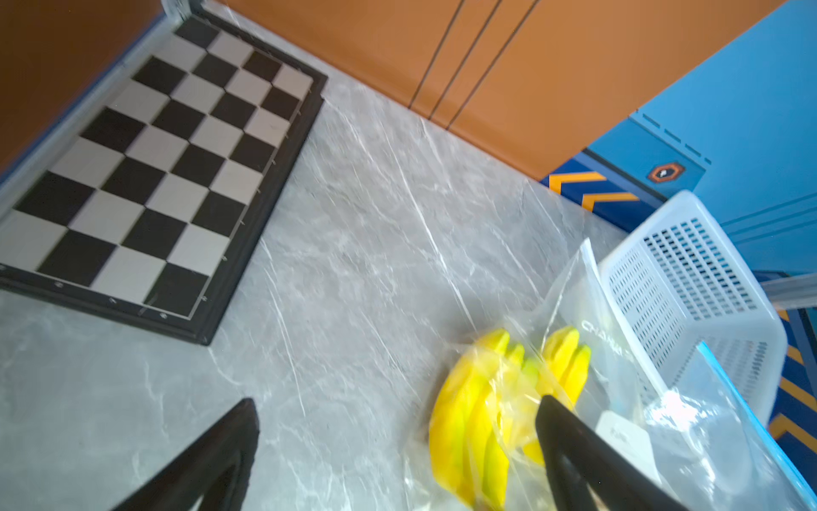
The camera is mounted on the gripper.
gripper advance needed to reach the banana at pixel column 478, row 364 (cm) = 15.4
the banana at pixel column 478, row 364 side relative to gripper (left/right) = right
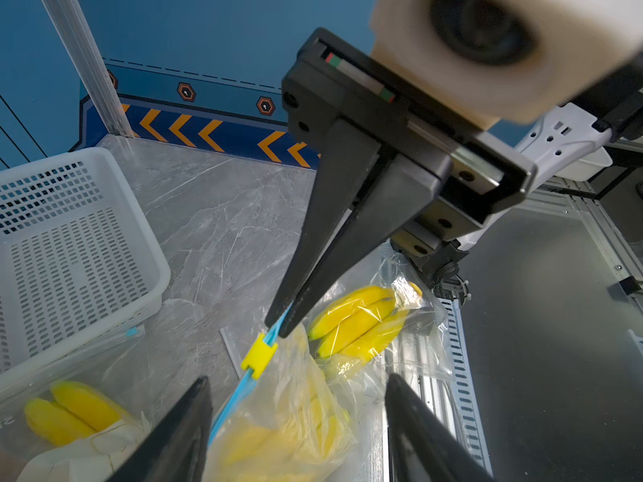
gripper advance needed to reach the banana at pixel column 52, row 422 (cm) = 13.4
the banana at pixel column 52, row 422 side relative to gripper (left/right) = left
